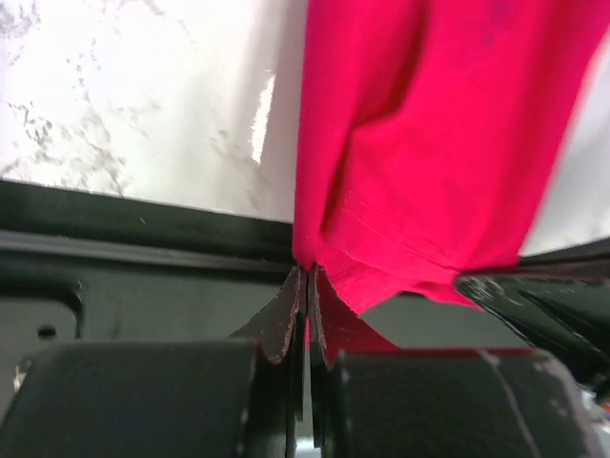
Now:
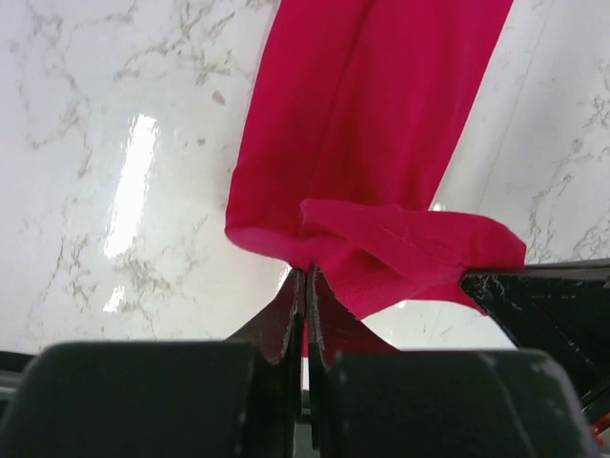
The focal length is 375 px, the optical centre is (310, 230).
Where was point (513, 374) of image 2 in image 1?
on the gripper
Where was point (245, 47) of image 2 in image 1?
out of view
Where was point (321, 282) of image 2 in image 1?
on the gripper
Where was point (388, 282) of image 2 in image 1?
moved
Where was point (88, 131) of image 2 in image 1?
out of view
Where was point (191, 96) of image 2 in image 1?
out of view
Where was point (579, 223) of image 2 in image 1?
out of view
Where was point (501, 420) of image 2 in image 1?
on the gripper
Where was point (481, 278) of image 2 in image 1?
moved
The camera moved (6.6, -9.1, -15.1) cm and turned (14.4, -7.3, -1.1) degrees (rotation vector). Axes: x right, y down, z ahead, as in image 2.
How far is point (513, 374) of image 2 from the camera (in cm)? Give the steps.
Match in image 1: it moves with the camera, so can't triangulate
Depth ≈ 3.2 cm
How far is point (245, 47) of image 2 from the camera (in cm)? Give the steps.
Match in image 1: out of view, so can't triangulate
Depth ≈ 26.0 cm
